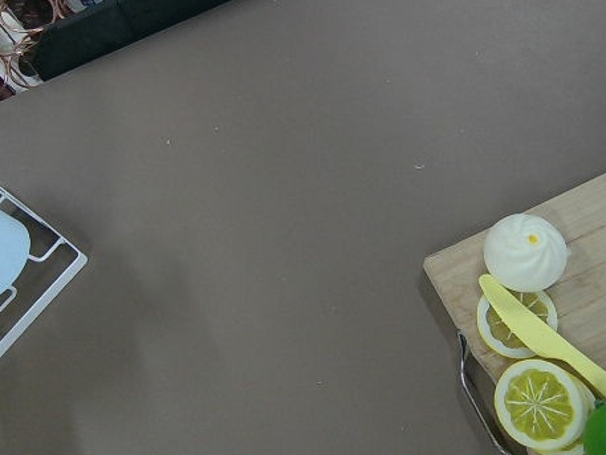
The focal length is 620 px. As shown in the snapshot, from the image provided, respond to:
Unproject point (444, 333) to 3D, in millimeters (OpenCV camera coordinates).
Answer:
(109, 81, 474)

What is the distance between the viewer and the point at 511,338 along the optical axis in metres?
0.44

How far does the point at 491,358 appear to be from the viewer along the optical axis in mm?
445

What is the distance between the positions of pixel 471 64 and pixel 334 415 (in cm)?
33.6

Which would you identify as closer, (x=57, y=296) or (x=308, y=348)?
(x=308, y=348)

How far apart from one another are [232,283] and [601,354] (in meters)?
0.28

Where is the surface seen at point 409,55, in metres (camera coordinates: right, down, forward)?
(0.100, -0.163, 0.578)

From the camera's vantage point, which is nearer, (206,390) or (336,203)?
(206,390)

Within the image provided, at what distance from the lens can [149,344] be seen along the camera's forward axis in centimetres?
50.4

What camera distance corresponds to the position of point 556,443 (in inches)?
15.91

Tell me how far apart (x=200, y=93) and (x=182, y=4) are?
10.1 cm

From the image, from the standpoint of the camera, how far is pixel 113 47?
626 mm

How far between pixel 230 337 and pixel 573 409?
25.6 centimetres

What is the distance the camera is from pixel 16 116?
0.61 meters

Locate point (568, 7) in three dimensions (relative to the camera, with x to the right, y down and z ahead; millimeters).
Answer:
(252, -209, 574)

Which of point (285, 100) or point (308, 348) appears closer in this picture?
point (308, 348)

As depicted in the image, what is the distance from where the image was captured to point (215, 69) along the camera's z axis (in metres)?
0.60

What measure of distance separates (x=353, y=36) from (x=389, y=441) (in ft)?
1.22

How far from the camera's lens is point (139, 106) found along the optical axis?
23.51 inches

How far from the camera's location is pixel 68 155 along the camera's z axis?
23.08 inches

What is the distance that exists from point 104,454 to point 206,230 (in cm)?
19.2

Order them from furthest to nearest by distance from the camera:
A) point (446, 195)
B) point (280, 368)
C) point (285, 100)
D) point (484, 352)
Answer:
point (285, 100), point (446, 195), point (280, 368), point (484, 352)

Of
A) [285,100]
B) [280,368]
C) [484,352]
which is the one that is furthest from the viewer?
[285,100]
